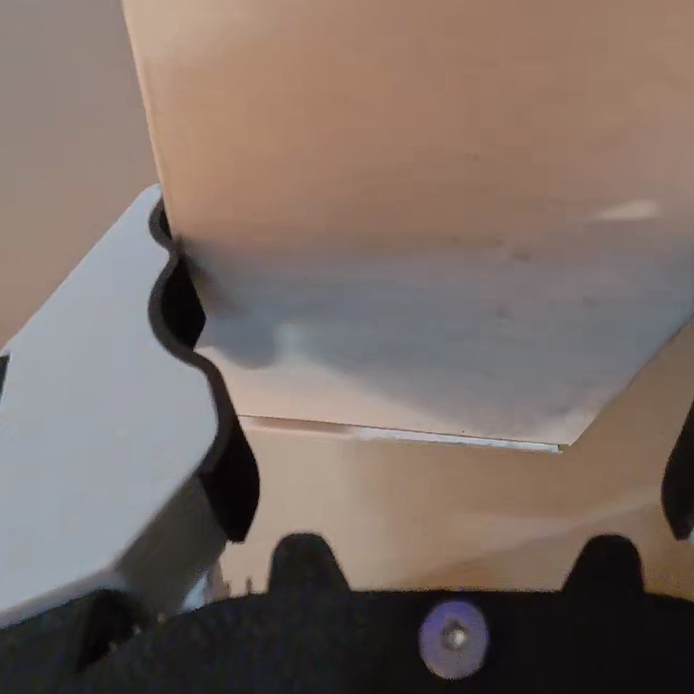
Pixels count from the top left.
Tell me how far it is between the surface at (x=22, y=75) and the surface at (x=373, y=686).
About 22 cm.

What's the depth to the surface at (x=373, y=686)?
About 5 cm.

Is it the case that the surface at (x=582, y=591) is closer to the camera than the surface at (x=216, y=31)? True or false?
True.

